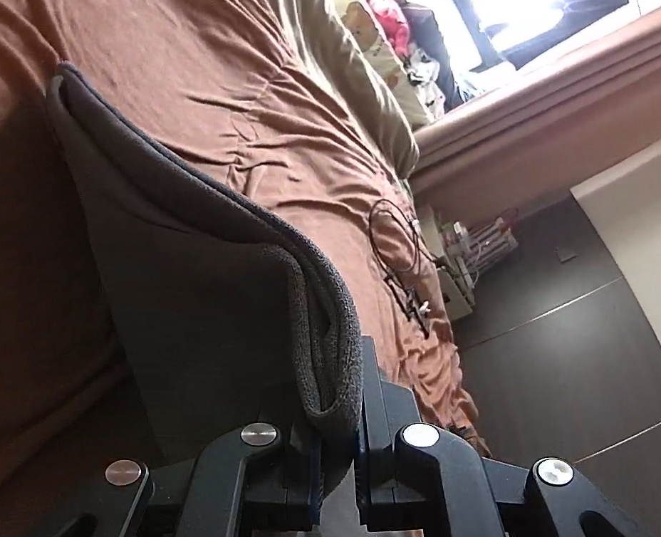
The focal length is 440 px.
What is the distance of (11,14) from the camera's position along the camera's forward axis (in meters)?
0.241

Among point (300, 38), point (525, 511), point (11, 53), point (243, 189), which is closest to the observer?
point (525, 511)

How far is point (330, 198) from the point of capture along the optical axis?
0.790 meters

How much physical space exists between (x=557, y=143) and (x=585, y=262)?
0.591 m

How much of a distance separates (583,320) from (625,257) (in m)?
0.391

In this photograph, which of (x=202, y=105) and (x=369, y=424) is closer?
(x=369, y=424)

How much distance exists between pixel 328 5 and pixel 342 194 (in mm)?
670

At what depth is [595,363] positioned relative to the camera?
1576 millimetres

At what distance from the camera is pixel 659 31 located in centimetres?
133.8

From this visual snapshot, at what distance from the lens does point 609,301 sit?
1.688m

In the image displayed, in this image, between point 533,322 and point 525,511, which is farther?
point 533,322

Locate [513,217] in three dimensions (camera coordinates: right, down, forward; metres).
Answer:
(0.924, -0.245, 2.060)

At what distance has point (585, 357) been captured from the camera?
5.320 feet

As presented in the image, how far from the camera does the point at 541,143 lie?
71.79 inches

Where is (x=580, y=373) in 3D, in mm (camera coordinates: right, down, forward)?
(1051, 466, 1597)

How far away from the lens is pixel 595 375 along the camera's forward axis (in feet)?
5.097

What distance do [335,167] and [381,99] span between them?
527mm

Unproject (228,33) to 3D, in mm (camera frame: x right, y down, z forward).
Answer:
(-173, -391, 643)

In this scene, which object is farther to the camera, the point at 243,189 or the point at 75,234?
the point at 243,189

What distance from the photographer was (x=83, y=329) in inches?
9.49

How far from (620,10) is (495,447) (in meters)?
2.311

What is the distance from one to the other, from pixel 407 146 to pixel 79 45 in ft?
3.861

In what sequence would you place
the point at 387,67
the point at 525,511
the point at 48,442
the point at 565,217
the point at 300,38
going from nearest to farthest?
the point at 525,511, the point at 48,442, the point at 300,38, the point at 387,67, the point at 565,217
